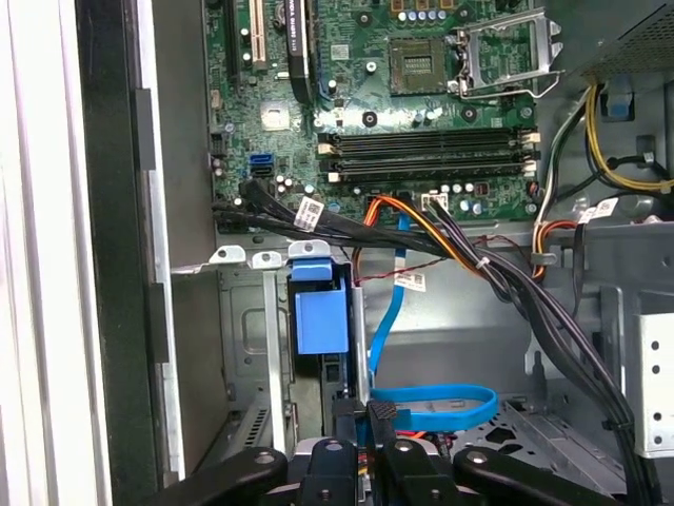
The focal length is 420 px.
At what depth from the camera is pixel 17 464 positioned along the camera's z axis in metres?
0.339

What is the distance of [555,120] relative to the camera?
1.066ft

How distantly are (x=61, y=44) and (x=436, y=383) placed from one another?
1.335 ft

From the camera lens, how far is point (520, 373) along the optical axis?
33.6cm

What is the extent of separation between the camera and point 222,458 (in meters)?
0.245

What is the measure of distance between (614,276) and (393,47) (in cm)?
21.9

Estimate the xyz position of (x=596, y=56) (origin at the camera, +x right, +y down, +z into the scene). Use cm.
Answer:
(16.3, -12.6, 25.7)

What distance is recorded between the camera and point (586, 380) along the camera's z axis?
20.8cm

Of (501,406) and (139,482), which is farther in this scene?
(501,406)

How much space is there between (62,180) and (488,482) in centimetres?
36.7

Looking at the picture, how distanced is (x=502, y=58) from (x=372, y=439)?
30.1 cm

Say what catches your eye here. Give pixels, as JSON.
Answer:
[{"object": "blue flat cable", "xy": [448, 421]}]

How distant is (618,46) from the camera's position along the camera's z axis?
0.244 metres

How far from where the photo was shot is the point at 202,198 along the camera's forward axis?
27.9cm

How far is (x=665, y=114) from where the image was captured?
32.6cm

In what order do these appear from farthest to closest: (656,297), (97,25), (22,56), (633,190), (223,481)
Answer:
(22,56) → (633,190) → (656,297) → (97,25) → (223,481)

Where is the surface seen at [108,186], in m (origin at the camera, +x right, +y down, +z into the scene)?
(-0.086, -0.028, 0.158)
